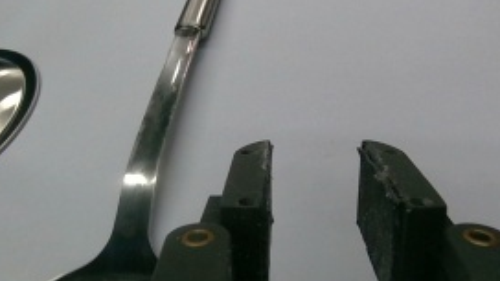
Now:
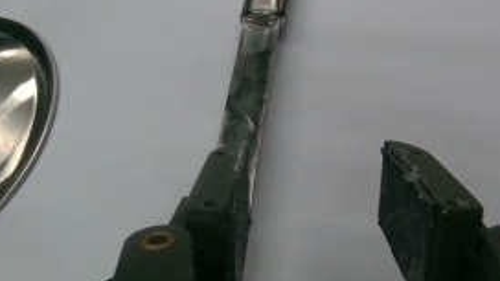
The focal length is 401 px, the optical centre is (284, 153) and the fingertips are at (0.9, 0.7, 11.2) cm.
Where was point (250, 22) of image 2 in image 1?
[180, 34]
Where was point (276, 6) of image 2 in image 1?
[200, 22]
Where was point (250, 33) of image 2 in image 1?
[179, 38]
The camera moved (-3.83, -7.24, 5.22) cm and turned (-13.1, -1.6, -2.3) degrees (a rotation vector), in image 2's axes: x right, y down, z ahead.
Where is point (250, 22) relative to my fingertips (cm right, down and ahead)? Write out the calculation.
Same point in image 1: (180, 34)
Lens distortion: small
With the camera's turn undone = (180, 34) rotated by (13.1, 1.6, 2.3) degrees = (189, -78)
Parallax in y = -78 - 22 = -100 px
Pixels from centre = -78 - 153 = -231 px
Depth = (focal length * move down - pixels from centre * move ahead) / parallax = (401 * (-7.24) - (-231) * 5.22) / (-100) = (-2903.24 - (-1205.82)) / (-100) = -1697.42 / (-100) = 17.0 cm
Right of the camera = (x - centre x) * depth / focal length = (250 - 284) * 17.0 / 401 = -1.4 cm
Down from the camera = (y - centre y) * depth / focal length = (22 - 153) * 17.0 / 401 = -5.6 cm
Offset = (right, down, depth) - fingertips = (-1.4, -5.6, 17.0) - (0.9, 0.7, 11.2) = (-2.3, -6.3, 5.8) cm
Between the fingers? no
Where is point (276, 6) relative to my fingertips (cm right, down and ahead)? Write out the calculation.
Same point in image 1: (200, 22)
Lens distortion: small
With the camera's turn undone = (200, 22) rotated by (13.1, 1.6, 2.3) degrees = (211, -92)
Parallax in y = -92 - 6 = -98 px
Pixels from centre = -92 - 153 = -245 px
Depth = (focal length * move down - pixels from centre * move ahead) / parallax = (401 * (-7.24) - (-245) * 5.22) / (-98) = (-2903.24 - (-1278.9)) / (-98) = -1624.34 / (-98) = 16.6 cm
Right of the camera = (x - centre x) * depth / focal length = (276 - 284) * 16.6 / 401 = -0.3 cm
Down from the camera = (y - centre y) * depth / focal length = (6 - 153) * 16.6 / 401 = -6.1 cm
Offset = (right, down, depth) - fingertips = (-0.3, -6.1, 16.6) - (0.9, 0.7, 11.2) = (-1.2, -6.8, 5.4) cm
Between the fingers? no
